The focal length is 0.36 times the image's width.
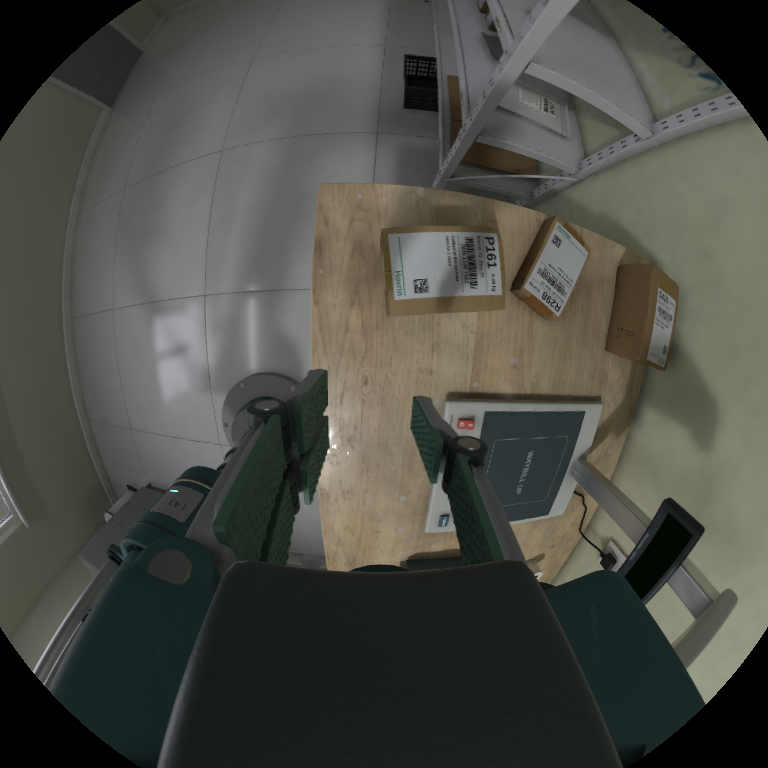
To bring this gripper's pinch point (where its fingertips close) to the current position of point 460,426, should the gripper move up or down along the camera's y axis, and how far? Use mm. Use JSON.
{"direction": "down", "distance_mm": 38}

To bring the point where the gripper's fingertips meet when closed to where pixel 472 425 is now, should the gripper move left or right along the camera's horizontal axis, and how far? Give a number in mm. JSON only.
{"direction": "right", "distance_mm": 144}

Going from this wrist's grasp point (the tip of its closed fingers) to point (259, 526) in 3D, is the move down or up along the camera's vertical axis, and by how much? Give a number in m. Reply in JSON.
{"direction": "down", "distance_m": 0.018}

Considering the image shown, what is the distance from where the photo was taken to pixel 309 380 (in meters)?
0.156

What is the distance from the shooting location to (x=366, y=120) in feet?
2.863

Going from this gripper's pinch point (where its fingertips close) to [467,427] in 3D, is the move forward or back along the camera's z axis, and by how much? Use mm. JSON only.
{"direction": "forward", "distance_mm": 228}

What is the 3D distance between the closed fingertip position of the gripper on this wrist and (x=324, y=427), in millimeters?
32

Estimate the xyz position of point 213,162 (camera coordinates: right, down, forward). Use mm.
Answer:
(-877, -1139, 882)

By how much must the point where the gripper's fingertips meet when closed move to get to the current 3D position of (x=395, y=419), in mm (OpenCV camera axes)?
(27, 29, 252)

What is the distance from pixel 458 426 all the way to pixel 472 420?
0.92 inches

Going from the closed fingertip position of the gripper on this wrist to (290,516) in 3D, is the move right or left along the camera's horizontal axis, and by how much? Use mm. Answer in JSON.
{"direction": "left", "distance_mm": 36}

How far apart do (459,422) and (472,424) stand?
2.1 cm

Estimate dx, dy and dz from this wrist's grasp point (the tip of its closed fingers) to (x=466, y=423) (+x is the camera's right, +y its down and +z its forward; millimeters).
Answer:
(134, 33, 227)

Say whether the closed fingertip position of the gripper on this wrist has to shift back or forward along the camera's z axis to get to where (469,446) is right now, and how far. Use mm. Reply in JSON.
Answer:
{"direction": "back", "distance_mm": 51}

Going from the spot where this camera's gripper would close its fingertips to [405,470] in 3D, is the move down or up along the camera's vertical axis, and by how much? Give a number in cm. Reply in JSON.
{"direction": "down", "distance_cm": 12.2}

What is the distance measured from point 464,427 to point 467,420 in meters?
0.012

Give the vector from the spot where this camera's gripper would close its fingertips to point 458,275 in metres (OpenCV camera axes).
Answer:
(0.094, -0.150, 0.113)

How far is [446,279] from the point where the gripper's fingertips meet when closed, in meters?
0.201

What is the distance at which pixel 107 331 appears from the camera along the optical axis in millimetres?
1089

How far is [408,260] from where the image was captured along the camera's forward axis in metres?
0.281
